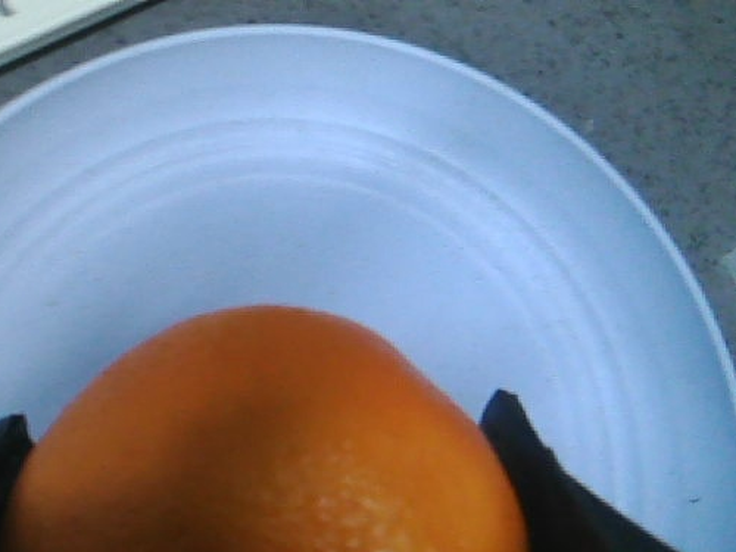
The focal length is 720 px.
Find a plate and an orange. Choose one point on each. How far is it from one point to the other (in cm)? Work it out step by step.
Plate: at (352, 175), depth ≈ 21.0 cm
Orange: at (261, 518), depth ≈ 7.7 cm
Difference in the image plane ≈ 6.7 cm
Depth difference = 21.0 - 7.7 = 13.3 cm
Distance = √(difference in the image plane² + depth difference²) = √(6.7² + 13.3²) = 14.9 cm
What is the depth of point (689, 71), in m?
0.24
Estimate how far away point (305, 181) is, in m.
0.21
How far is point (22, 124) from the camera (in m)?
0.18
